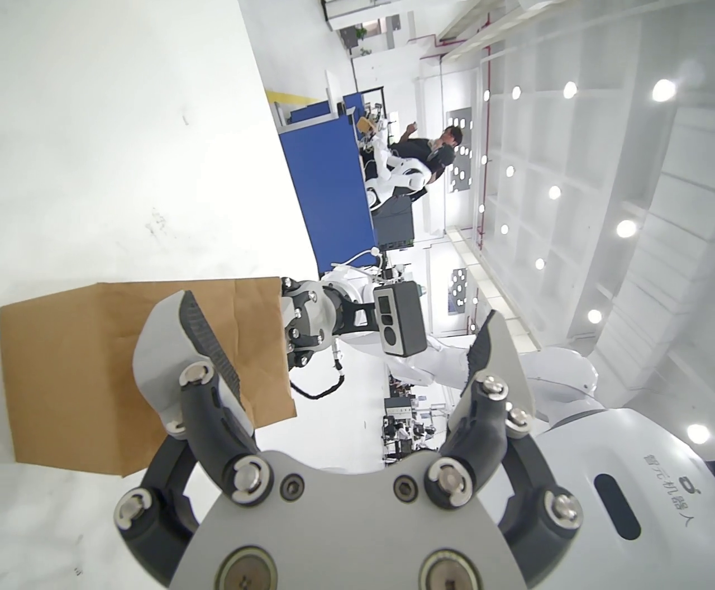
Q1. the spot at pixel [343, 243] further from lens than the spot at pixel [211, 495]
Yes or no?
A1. Yes.

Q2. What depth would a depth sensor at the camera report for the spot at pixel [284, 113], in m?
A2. ~2.639 m.

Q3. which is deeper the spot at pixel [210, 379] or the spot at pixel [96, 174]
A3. The spot at pixel [96, 174].

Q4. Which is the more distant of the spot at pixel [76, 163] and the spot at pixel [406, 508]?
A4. The spot at pixel [76, 163].

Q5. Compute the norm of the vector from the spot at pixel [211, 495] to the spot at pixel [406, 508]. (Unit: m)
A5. ~0.282 m.

